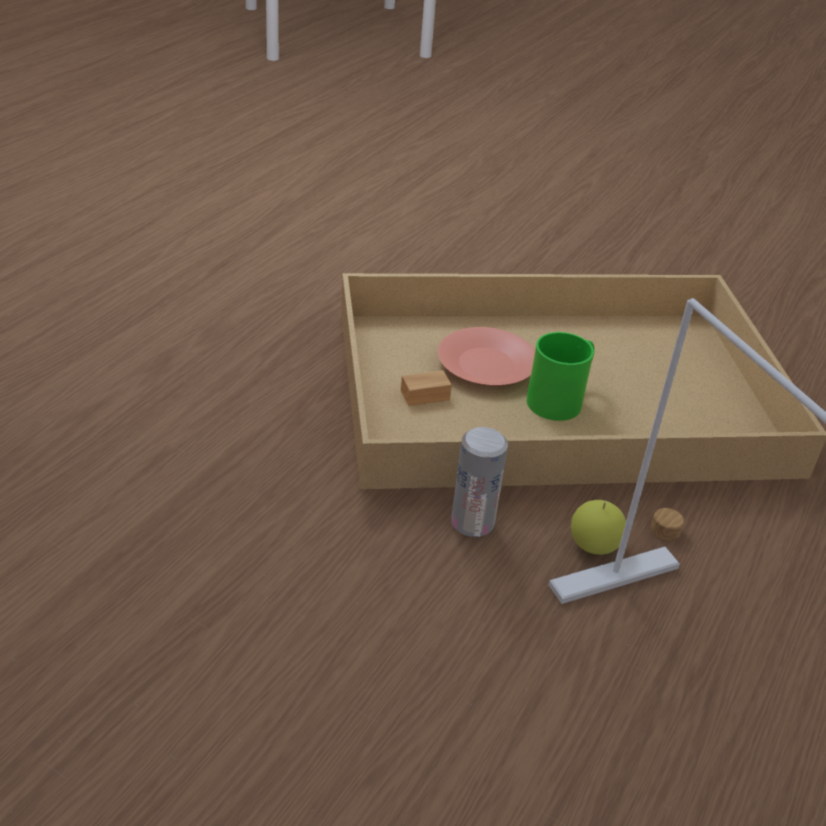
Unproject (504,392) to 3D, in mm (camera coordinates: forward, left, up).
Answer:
(1470, -130, 29)

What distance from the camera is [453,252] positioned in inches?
70.37

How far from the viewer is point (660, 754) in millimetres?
1020

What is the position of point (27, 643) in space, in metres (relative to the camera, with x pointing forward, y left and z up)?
(1.071, 0.400, -0.239)

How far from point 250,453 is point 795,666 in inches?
27.45

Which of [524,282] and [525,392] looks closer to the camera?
[525,392]

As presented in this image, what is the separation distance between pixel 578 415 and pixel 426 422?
0.711 feet

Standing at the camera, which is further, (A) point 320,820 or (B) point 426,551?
(B) point 426,551

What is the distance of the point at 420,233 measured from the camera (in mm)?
1833

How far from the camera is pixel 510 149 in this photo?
2151mm

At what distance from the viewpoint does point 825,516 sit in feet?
4.32

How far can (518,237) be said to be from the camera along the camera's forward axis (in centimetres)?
184.7

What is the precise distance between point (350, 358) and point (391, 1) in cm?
175.0

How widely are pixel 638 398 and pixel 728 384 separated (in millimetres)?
152

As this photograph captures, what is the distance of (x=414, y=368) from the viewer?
1.50 metres

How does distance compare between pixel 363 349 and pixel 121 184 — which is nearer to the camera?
pixel 363 349

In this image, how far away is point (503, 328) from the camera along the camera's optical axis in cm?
160.3
